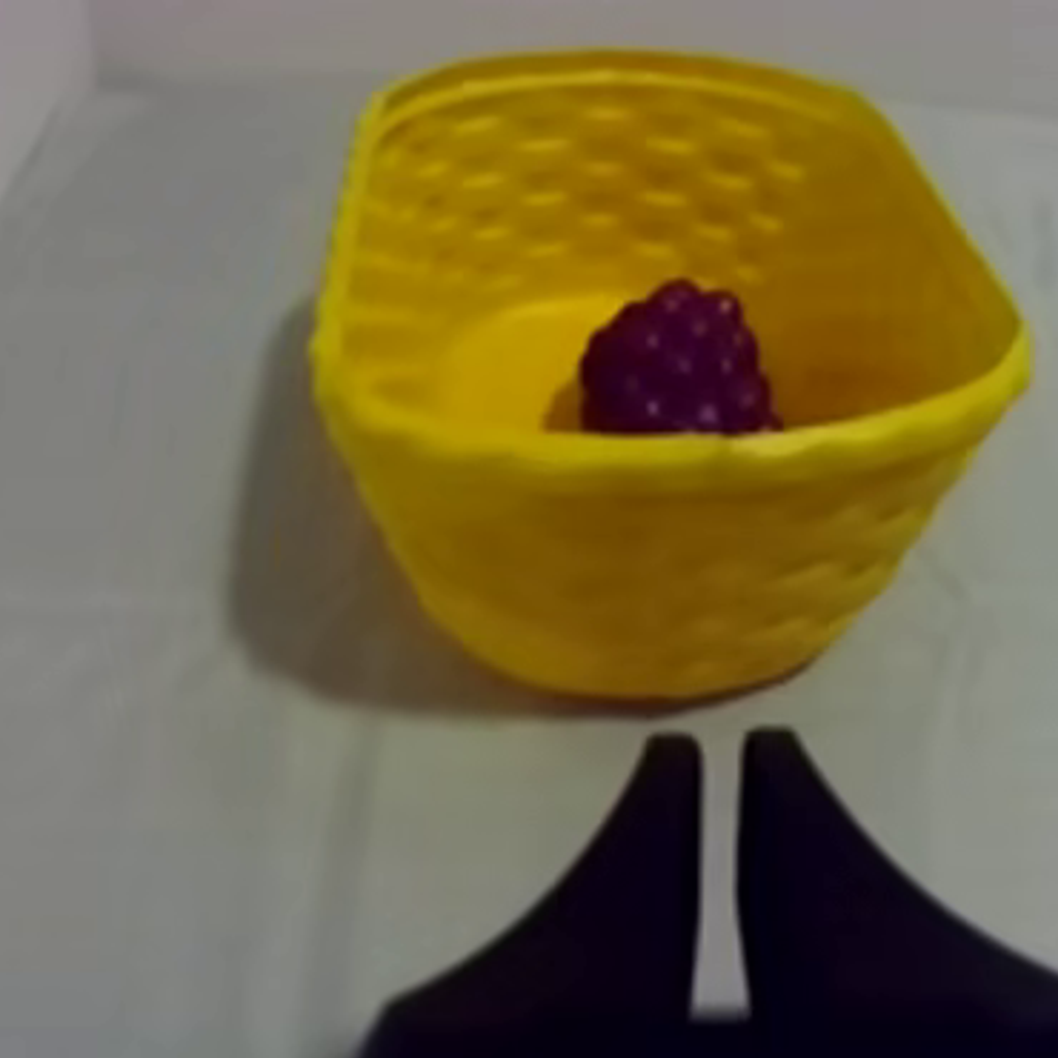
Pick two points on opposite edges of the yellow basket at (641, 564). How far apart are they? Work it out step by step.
Physical span ≈ 17.9 cm
Opposite edges: (315, 374), (1027, 374)
Span in the image = 1027 - 315 = 712 px
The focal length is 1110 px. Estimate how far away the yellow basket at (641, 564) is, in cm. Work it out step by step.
Depth = focal length * physical span / span in the image = 1110 * 17.9 / 712 = 27.9 cm
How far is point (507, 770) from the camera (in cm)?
31.2
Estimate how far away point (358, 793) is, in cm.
30.2
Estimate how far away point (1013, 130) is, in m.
0.648
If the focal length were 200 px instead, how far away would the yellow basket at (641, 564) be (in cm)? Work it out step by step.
Depth = focal length * physical span / span in the image = 200 * 17.9 / 712 = 5.0 cm
